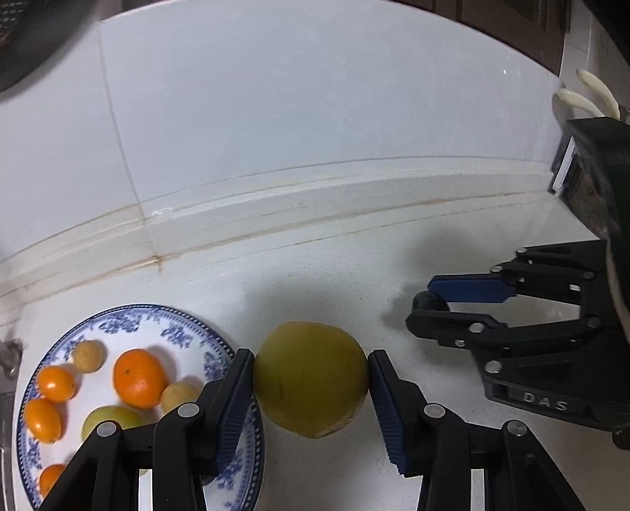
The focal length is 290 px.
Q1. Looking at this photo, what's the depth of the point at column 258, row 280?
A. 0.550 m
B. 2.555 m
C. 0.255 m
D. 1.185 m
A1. C

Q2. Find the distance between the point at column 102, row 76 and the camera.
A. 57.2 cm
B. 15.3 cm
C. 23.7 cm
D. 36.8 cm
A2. B

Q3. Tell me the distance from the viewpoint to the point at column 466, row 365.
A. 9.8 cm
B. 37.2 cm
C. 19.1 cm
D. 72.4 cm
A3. C

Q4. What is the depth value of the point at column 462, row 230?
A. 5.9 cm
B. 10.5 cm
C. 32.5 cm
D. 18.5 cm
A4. C

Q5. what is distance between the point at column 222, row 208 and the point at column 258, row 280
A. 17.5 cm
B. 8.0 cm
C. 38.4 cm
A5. B

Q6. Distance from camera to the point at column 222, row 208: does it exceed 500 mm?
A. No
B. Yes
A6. A

